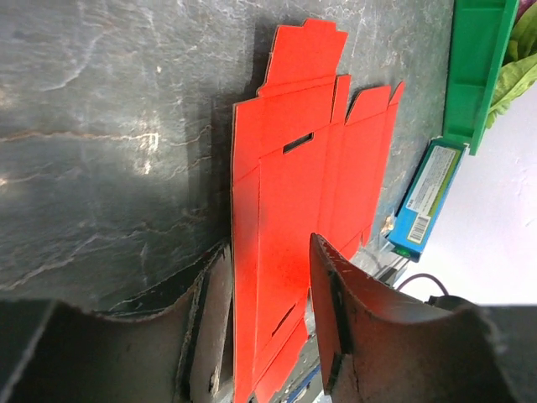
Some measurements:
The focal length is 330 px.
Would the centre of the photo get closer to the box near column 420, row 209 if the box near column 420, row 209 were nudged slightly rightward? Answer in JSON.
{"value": "no"}
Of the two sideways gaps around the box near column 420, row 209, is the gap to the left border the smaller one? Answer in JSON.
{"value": "no"}
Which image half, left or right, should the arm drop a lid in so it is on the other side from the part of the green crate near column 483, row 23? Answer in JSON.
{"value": "left"}
